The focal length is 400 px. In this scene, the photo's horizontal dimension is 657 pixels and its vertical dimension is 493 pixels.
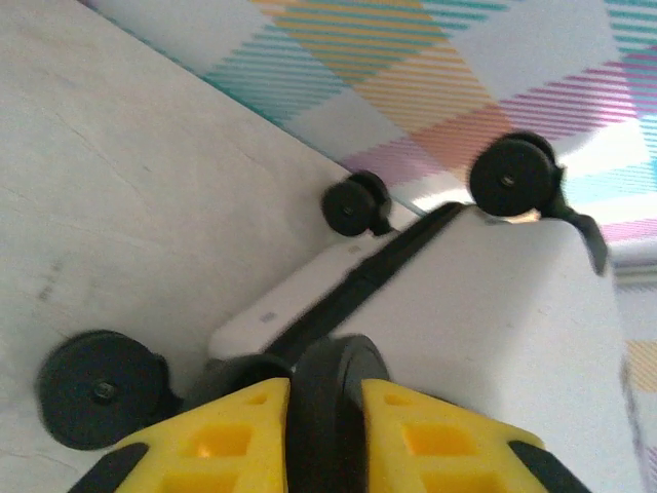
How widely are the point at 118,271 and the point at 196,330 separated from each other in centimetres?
7.0

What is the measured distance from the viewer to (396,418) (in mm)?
70

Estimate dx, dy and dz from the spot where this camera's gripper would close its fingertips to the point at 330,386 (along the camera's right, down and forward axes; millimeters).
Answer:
(1, -7, -12)

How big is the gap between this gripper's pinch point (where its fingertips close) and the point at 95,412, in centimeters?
17.4

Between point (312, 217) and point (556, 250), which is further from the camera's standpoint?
point (312, 217)

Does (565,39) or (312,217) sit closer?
(565,39)

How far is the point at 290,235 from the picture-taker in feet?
1.228

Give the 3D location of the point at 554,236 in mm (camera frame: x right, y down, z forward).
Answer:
(130, -6, 225)

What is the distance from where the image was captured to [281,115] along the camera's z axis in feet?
1.236

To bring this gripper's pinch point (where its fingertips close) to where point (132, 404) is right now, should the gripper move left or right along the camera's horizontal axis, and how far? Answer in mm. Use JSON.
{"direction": "left", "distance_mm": 105}

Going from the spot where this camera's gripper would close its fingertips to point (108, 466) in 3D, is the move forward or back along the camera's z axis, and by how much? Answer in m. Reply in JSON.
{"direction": "back", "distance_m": 0.036}

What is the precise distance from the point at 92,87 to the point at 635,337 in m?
0.895

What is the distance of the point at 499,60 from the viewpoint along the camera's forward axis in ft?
0.971

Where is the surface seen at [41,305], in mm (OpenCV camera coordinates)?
(-160, 33, 227)

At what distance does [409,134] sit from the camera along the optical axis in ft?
1.303

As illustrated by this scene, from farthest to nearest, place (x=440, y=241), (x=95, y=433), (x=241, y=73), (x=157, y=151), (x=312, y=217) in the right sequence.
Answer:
1. (x=312, y=217)
2. (x=241, y=73)
3. (x=157, y=151)
4. (x=440, y=241)
5. (x=95, y=433)

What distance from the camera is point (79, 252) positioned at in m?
0.244

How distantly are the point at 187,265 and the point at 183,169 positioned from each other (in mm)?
72

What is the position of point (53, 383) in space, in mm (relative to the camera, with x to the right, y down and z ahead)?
(-135, 68, 200)

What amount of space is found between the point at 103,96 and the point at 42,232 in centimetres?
9.9

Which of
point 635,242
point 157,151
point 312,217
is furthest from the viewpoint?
point 635,242

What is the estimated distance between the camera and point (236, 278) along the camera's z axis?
12.79 inches

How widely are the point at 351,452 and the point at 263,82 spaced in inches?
12.54

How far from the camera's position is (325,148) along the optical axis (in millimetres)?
425

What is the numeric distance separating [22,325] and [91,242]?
59 mm

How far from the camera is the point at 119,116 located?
27.1 centimetres

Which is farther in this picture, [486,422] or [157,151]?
[157,151]
